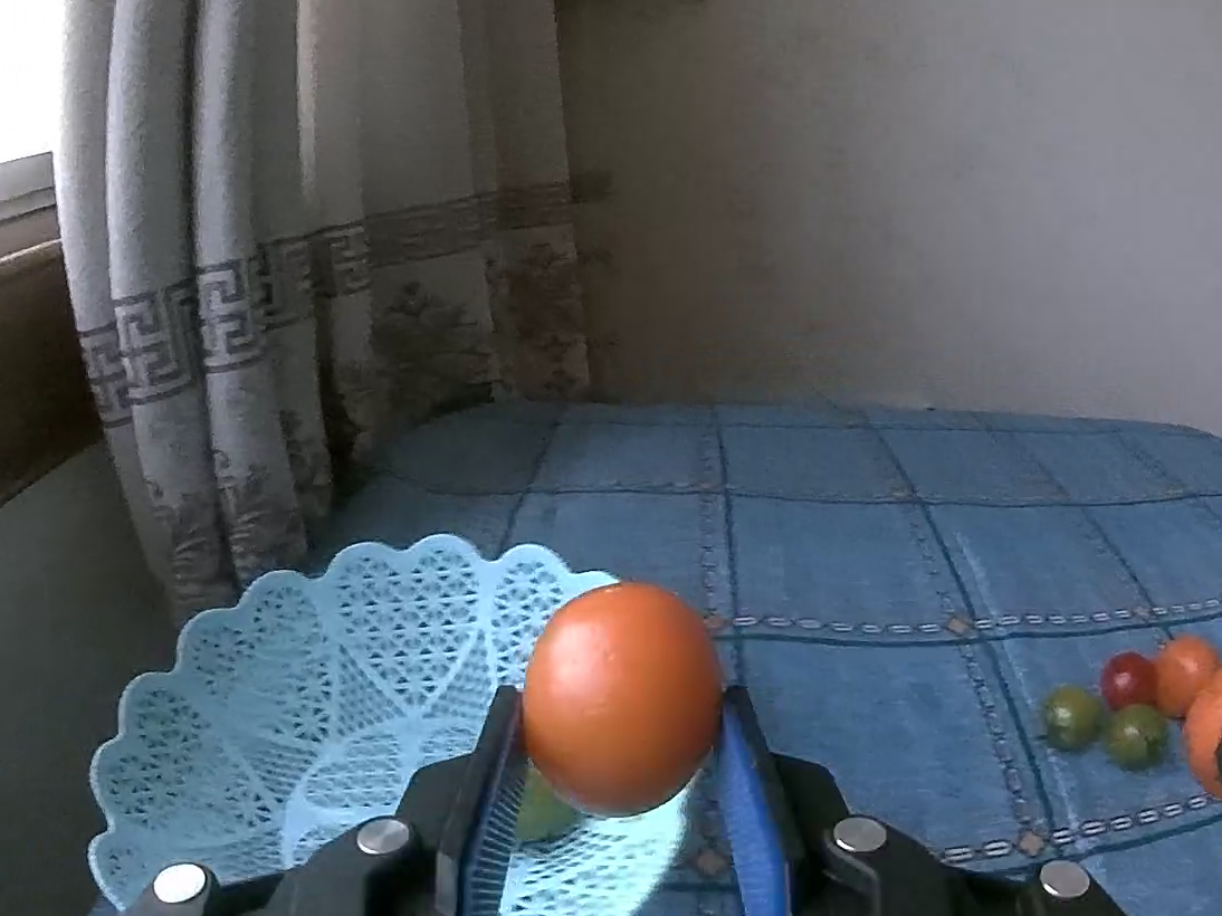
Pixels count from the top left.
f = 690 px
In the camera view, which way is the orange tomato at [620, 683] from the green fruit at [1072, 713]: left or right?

left

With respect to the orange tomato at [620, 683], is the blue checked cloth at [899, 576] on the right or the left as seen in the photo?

right

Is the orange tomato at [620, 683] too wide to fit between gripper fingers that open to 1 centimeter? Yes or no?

yes

